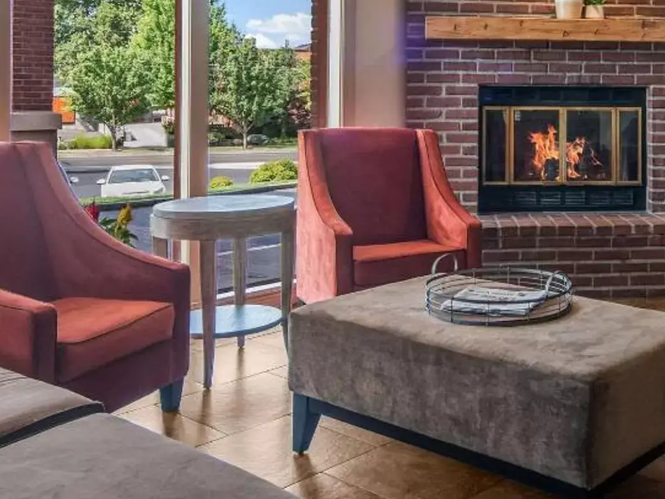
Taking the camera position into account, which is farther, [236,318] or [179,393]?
[236,318]

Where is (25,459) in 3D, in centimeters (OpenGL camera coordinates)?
(-51, -36, -177)

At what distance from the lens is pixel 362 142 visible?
4374 millimetres

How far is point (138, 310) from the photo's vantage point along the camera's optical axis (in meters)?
3.07

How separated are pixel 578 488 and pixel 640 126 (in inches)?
144

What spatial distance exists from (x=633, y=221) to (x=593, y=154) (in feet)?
2.00

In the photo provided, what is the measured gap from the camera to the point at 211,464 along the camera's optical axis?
5.42 feet

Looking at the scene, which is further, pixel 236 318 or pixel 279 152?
pixel 279 152

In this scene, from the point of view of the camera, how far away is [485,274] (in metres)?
3.08

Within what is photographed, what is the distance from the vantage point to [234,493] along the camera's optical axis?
1486 mm

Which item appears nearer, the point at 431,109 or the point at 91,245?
the point at 91,245

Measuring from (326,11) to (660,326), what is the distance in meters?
3.50

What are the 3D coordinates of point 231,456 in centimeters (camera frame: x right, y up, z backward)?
(-28, -63, -290)

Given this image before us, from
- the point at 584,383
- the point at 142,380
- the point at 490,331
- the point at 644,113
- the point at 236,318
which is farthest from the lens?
the point at 644,113

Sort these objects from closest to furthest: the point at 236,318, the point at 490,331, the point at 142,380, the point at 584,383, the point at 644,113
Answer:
the point at 584,383
the point at 490,331
the point at 142,380
the point at 236,318
the point at 644,113

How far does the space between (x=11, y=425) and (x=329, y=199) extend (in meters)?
2.33

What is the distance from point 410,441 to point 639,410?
62 centimetres

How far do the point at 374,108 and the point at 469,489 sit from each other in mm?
3259

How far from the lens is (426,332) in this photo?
95.4 inches

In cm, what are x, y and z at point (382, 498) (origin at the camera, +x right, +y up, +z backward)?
(15, -68, -249)

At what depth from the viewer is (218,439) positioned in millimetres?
3054

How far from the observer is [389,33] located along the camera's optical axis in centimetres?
537

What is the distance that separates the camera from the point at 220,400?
347 centimetres
